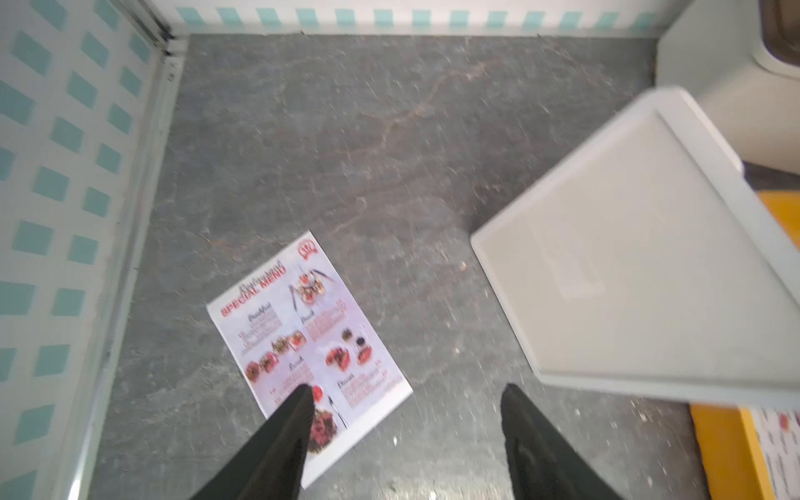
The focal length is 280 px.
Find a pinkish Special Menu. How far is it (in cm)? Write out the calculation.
Pixel: (290, 320)
Edges: (251, 273), (359, 440)
Size in pixels = √((359 − 251)² + (440 − 273)²) = 199 px
True size ≈ 21.0 cm
Distance from the camera = focal length × true size / size in pixels = 280 × 21.0 / 199 = 29.5 cm
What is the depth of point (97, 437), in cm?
28.7
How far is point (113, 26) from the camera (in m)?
0.39
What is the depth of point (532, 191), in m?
0.24
